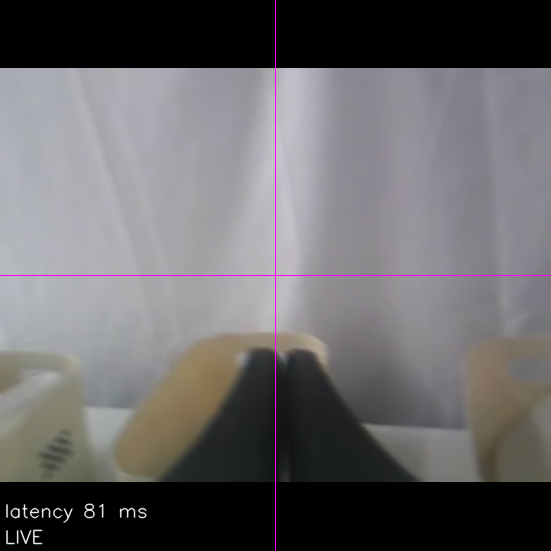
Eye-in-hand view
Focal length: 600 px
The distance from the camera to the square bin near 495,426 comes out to 66.9 cm.
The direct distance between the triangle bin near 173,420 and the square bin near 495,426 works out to 34.5 cm.
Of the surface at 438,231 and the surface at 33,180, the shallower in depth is the surface at 438,231.
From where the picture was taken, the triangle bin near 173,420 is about 68.6 cm away.
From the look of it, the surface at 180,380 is 71.0 cm from the camera.
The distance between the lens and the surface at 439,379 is 79.5 cm.
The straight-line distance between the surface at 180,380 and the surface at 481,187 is 40.1 cm.
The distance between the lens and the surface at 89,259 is 86.9 cm.
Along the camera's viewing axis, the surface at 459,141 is 66.4 cm out.
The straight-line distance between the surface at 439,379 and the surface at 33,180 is 59.9 cm.
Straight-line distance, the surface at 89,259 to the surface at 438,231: 47.9 cm.
